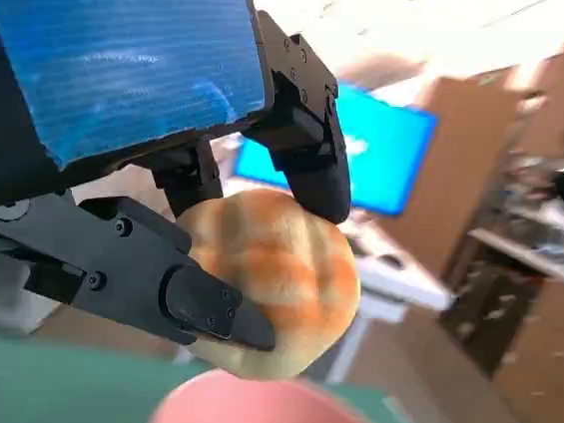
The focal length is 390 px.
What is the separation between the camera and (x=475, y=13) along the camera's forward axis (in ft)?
12.24

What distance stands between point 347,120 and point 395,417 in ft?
3.01

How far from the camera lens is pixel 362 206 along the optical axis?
4.462 feet

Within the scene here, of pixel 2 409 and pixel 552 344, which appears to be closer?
pixel 2 409

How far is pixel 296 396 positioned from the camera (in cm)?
36.4

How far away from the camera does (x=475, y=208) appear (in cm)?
308.1

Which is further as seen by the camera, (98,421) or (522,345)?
(522,345)

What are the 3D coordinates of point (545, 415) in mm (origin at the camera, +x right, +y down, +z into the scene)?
(1423, 1103, 2084)

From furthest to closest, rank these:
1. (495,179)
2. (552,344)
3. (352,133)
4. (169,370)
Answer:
(495,179), (552,344), (352,133), (169,370)

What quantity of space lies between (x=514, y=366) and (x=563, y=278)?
0.60 meters

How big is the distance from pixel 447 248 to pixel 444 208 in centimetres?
34.9

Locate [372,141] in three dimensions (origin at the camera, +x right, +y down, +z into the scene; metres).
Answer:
(0.299, -0.232, 1.307)

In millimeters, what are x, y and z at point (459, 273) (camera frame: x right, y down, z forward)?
(1413, 498, 3114)

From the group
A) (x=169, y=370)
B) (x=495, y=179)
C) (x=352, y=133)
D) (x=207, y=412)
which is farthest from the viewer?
(x=495, y=179)

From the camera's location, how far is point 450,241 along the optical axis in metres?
3.18

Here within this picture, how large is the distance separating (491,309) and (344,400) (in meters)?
2.58

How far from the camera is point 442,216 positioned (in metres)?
3.30

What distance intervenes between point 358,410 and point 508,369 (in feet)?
7.79

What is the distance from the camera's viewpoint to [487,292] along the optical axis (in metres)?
2.80

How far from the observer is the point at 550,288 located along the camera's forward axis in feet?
7.75

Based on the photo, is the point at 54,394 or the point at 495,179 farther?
the point at 495,179

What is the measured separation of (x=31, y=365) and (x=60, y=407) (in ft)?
0.22

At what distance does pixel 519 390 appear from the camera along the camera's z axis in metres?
2.28
